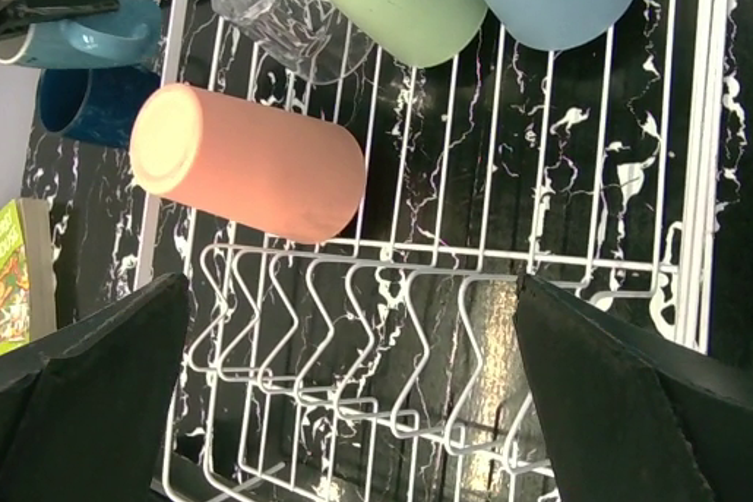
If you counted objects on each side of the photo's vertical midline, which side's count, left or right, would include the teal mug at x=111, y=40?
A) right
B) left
B)
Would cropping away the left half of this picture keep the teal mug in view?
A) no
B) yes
A)
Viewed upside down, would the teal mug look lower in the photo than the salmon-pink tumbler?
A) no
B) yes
B)
